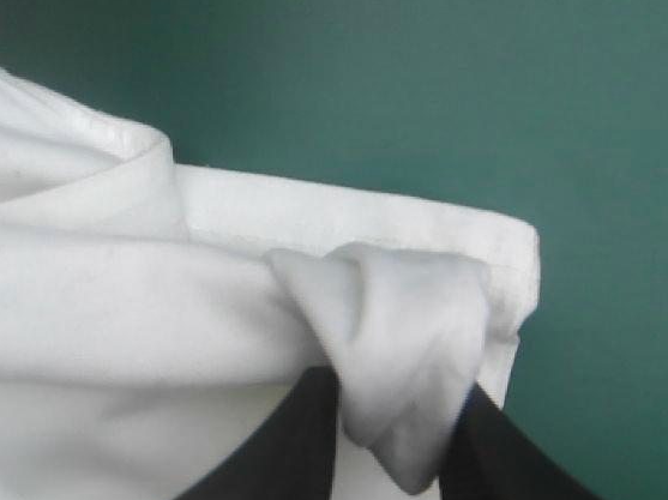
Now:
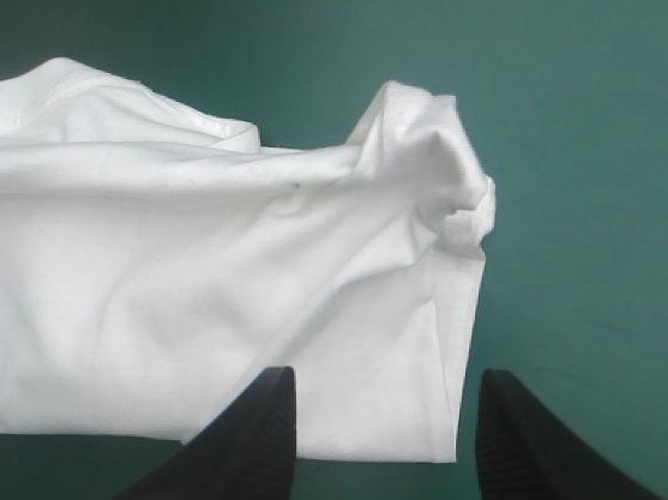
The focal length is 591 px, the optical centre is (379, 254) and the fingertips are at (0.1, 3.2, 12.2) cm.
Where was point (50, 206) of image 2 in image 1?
out of view
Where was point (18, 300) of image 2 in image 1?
out of view
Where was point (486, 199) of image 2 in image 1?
[527, 263]
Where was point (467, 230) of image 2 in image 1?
[499, 314]
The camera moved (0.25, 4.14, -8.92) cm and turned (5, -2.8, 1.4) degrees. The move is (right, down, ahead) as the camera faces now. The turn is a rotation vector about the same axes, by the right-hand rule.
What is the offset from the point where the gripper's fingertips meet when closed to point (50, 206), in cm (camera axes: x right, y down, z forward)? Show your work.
Match in image 1: out of view, so can't triangulate
Estimated depth ~ 26.9 cm
Right of the camera ~ -14.8 cm
Down from the camera ~ -2.2 cm
From the fingertips = (right, down, depth) - fingertips = (-14.8, -2.2, 26.9) - (0.1, 3.2, 12.2) = (-14.9, -5.4, 14.7) cm
Would the fingertips close on that exact spot? no
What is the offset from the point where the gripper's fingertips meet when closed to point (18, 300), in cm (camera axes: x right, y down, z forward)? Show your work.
Match in image 1: out of view, so can't triangulate
Estimated depth ~ 26.6 cm
Right of the camera ~ -16.1 cm
Down from the camera ~ 2.0 cm
From the fingertips = (right, down, depth) - fingertips = (-16.1, 2.0, 26.6) - (0.1, 3.2, 12.2) = (-16.2, -1.2, 14.4) cm
Would the fingertips close on that exact spot? no
